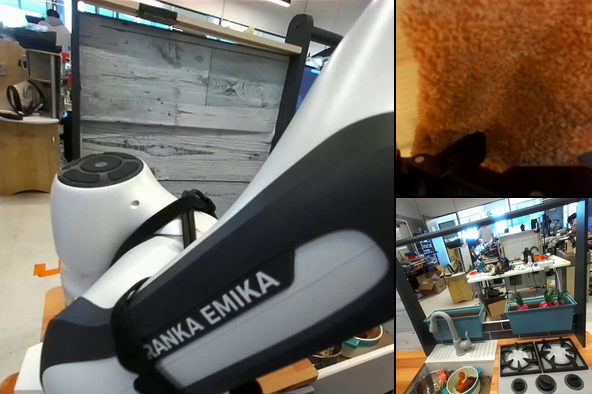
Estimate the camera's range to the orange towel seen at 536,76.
approx. 110 mm
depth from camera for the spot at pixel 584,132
approx. 111 mm
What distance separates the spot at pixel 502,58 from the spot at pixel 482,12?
approx. 25 mm
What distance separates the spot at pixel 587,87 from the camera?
approx. 103 mm
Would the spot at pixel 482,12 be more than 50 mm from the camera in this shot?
yes
